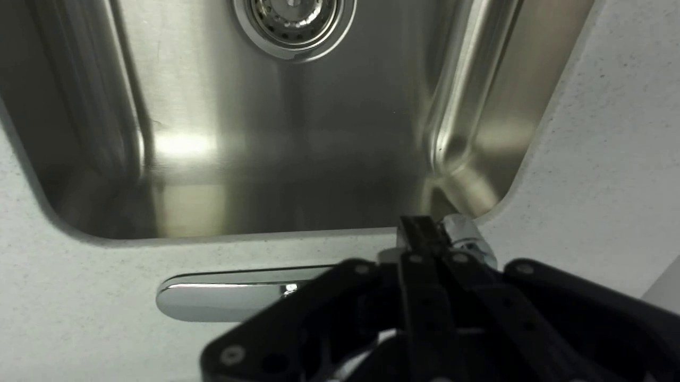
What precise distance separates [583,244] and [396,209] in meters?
0.200

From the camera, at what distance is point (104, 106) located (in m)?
0.381

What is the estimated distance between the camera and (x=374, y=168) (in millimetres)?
486

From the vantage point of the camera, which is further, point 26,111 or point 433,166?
point 433,166

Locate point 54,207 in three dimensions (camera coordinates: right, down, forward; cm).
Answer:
(-21.9, 1.2, 29.8)

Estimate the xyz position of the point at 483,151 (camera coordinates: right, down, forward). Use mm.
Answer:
(157, -45, 433)

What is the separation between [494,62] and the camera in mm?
401

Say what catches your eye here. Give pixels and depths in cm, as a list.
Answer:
- base plate (212,302): 36.3 cm

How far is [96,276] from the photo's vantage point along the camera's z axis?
33.2 centimetres

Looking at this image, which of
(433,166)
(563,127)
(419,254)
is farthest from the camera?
(433,166)

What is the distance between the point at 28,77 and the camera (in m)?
0.288

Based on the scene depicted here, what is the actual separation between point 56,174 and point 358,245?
0.840ft

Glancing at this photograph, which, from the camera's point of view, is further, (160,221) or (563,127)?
(160,221)

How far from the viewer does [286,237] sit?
345 millimetres

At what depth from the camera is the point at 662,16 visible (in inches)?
10.58

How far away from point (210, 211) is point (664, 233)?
0.484 m

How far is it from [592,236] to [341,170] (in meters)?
0.282

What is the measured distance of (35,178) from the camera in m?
0.275
